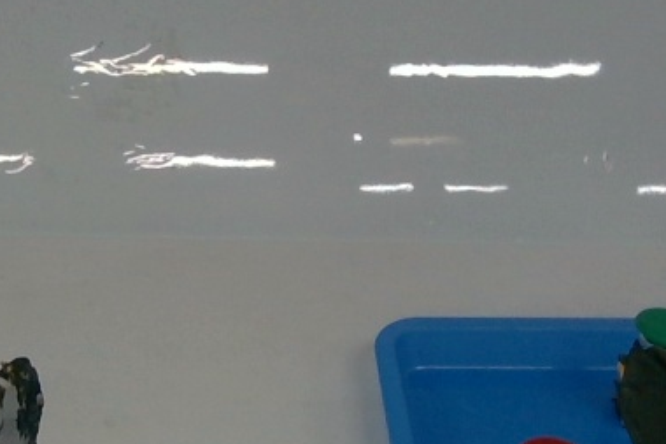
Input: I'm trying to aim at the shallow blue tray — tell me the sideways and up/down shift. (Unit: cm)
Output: 12.7 cm to the right / 27.0 cm down
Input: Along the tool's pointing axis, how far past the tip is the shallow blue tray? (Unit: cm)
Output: 28.1 cm
